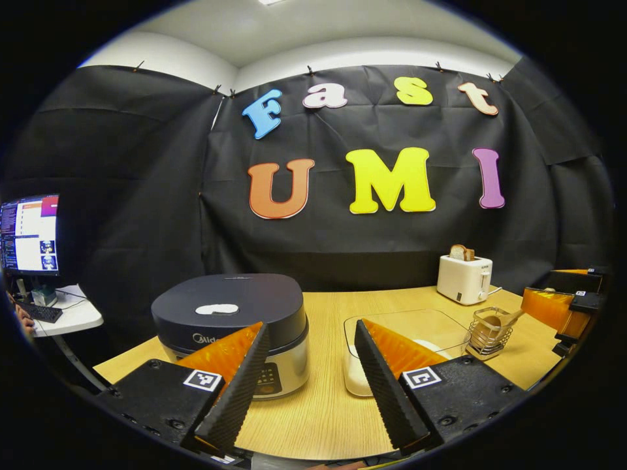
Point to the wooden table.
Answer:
(322, 405)

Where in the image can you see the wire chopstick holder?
(489,331)

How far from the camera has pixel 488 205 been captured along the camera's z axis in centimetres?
61.1

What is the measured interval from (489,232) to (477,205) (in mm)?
142

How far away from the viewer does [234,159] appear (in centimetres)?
97.4

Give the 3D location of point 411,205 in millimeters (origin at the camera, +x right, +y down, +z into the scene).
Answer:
(381, -133, 745)

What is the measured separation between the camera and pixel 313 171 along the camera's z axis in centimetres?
85.7

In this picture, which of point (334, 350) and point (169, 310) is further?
point (334, 350)

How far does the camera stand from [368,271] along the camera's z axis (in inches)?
31.83

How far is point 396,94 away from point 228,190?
994mm

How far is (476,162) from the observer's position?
2.050ft

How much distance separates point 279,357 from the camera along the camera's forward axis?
0.191 metres

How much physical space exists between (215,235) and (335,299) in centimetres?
68.5

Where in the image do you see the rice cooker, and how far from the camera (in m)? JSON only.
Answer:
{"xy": [234, 322], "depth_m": 0.186}

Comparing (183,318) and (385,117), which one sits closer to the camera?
(183,318)

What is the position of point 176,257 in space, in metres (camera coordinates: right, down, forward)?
(-0.677, 0.123, 0.862)

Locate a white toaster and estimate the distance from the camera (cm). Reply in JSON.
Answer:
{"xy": [464, 277], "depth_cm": 52.0}

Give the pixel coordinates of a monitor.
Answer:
[27,233]

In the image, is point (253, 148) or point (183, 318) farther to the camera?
point (253, 148)

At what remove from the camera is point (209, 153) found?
0.990 meters

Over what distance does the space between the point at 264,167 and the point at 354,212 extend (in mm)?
482

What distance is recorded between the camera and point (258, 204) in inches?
36.46
